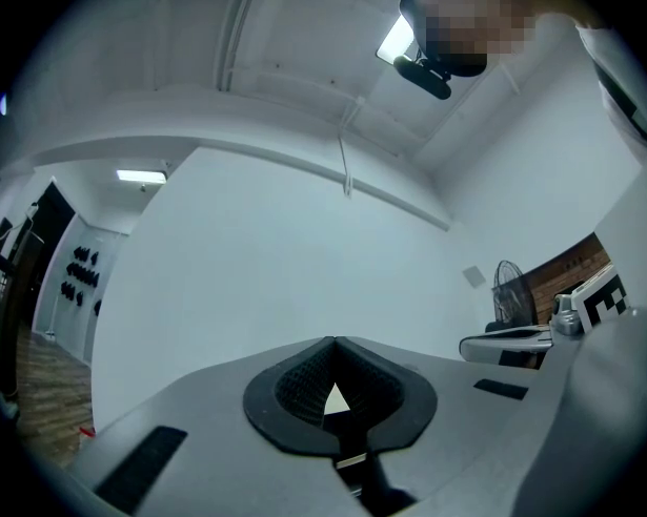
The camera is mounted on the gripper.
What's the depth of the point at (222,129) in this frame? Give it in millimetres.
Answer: about 797 mm
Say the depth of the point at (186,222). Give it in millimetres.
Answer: about 528 mm
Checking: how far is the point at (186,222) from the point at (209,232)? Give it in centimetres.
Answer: about 12.2 cm
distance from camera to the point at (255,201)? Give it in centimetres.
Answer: about 69.1 cm
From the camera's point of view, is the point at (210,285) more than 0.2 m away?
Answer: yes
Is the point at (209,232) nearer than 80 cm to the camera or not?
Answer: yes
